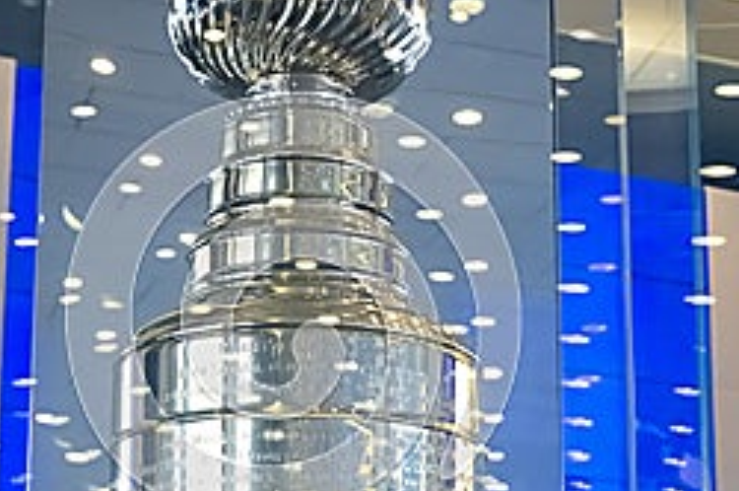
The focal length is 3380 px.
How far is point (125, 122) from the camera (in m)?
3.98
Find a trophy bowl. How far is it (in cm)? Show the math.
Position in the image: (300, 7)
Opposite edges: (169, 4), (427, 10)
Size in pixels = √((427 − 169)² + (10 − 4)²) = 258 px
Actual size ≈ 28.2 cm
Distance = focal length × actual size ÷ size in pixels = 3380 × 28.2 ÷ 258 = 369.4 cm
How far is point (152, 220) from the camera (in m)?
3.85
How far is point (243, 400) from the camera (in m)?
3.55
